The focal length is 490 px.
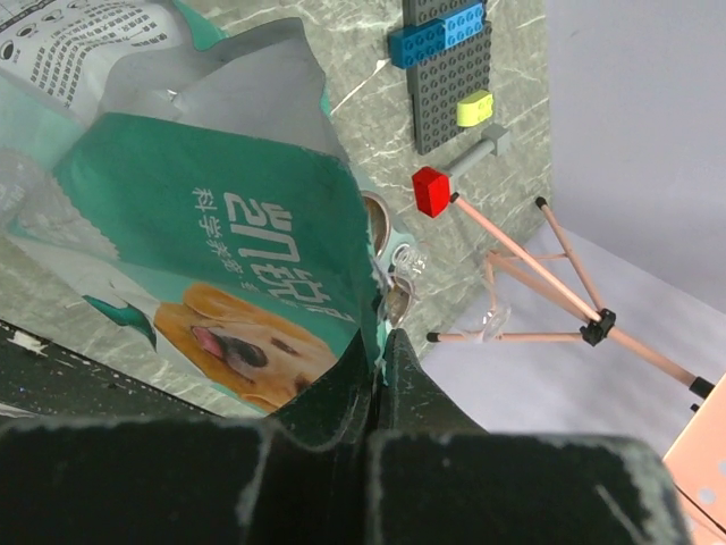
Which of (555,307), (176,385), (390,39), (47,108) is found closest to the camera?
(47,108)

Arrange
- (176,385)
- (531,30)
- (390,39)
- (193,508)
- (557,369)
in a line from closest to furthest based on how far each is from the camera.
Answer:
(193,508) < (390,39) < (176,385) < (531,30) < (557,369)

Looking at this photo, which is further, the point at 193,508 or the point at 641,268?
the point at 641,268

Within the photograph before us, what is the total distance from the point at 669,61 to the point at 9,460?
758 mm

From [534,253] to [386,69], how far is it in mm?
662

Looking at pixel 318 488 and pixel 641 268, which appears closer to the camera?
pixel 318 488

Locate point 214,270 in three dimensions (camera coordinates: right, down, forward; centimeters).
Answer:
(-5.3, -0.1, 18.3)

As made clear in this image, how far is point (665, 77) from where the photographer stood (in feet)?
2.020

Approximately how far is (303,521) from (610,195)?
3.150 feet

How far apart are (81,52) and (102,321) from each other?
33.3 centimetres

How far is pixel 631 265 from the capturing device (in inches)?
38.34

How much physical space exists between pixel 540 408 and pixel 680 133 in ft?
1.739

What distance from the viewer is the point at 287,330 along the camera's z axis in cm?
19.2

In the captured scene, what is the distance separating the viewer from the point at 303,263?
161mm

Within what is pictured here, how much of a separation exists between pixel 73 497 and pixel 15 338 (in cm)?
48.3

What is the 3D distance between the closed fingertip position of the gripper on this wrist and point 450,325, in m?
0.870

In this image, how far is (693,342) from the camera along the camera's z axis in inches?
33.95

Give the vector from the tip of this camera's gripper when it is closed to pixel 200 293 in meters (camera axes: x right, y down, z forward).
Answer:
(-0.072, -0.010, 0.051)

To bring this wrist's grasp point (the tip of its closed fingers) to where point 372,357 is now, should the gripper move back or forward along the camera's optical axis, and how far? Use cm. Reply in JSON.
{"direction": "back", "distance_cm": 3.7}

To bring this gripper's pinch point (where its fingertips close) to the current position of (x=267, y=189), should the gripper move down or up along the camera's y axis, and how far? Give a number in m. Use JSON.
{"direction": "up", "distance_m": 0.043}

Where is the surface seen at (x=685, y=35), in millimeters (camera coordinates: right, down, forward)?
(390, -287, 555)

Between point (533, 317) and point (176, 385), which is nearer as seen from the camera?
point (176, 385)

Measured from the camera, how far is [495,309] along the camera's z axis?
3.328 ft

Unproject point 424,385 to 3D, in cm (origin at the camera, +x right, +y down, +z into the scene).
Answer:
(1.2, 2.2, 9.5)

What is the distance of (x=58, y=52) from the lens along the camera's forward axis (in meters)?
0.203

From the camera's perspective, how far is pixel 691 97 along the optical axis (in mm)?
608

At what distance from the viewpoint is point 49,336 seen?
1.478ft
